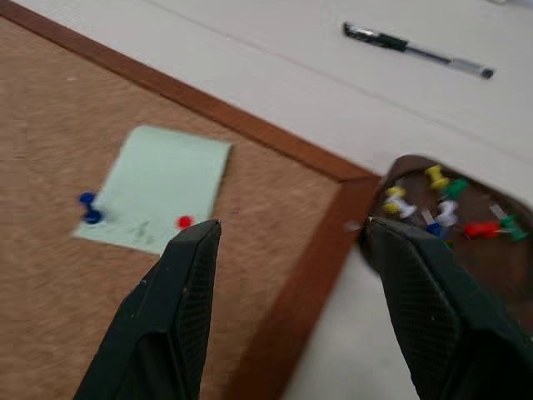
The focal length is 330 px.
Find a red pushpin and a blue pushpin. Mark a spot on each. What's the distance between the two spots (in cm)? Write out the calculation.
Red pushpin: pixel (184, 220), depth ≈ 13.7 cm
Blue pushpin: pixel (93, 216), depth ≈ 13.5 cm
Difference in the image plane ≈ 3.8 cm
Depth difference = 13.7 - 13.5 = 0.2 cm
Total distance = √(difference in the image plane² + depth difference²) = √(3.8² + 0.2²) = 3.8 cm
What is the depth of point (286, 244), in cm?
14.2
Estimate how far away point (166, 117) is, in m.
0.183
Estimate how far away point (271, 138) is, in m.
0.182
